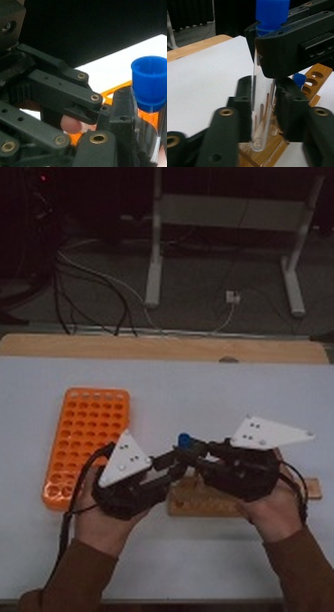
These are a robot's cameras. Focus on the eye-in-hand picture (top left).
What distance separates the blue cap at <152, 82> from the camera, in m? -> 0.067
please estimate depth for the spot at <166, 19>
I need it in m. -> 1.417
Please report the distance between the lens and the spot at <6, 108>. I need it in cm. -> 12.3
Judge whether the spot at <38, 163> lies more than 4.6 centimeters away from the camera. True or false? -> true
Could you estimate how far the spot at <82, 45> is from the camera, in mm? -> 1172
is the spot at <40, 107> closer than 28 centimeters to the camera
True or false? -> true
